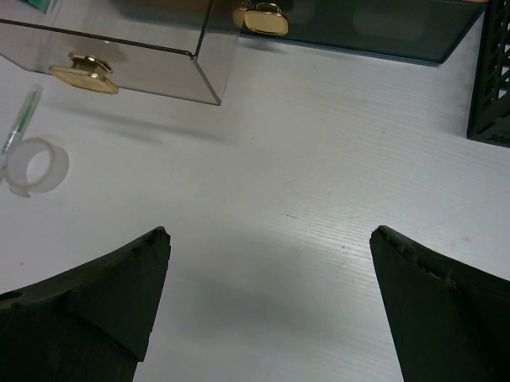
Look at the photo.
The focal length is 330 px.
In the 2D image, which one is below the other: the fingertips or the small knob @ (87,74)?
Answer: the fingertips
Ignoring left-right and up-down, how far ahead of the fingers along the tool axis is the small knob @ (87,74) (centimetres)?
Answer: roughly 9.7 centimetres
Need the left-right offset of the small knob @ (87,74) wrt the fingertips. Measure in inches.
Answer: left: 4.2 inches
